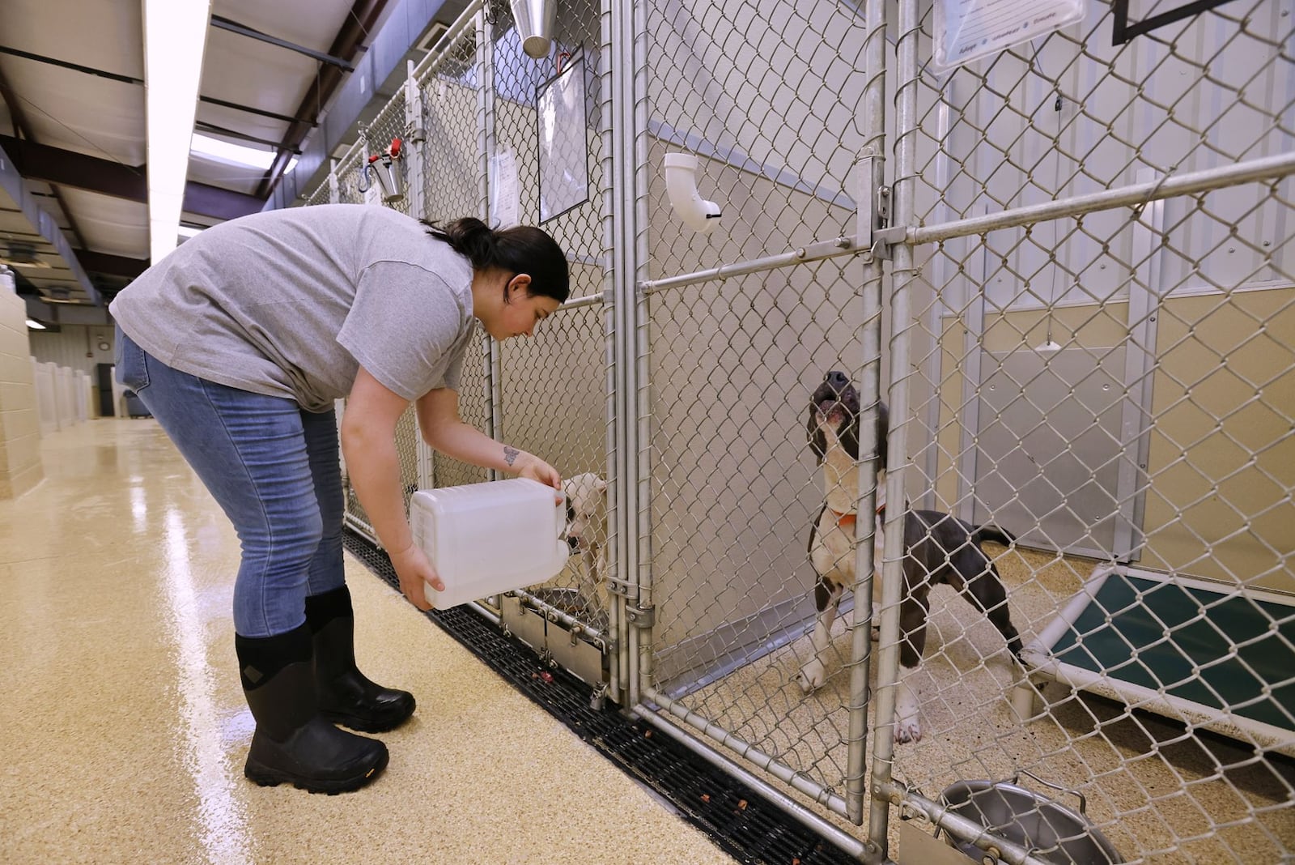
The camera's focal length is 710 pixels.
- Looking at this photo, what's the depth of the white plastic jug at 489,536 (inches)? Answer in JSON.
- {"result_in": 56.7}
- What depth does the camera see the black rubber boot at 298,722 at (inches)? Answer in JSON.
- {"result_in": 54.0}
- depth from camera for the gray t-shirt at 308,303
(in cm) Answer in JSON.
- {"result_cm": 128.6}
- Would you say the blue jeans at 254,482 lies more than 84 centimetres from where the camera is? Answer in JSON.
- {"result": true}
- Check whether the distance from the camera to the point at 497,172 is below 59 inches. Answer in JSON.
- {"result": false}
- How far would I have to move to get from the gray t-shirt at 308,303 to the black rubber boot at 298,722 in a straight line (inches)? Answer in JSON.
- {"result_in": 31.7}
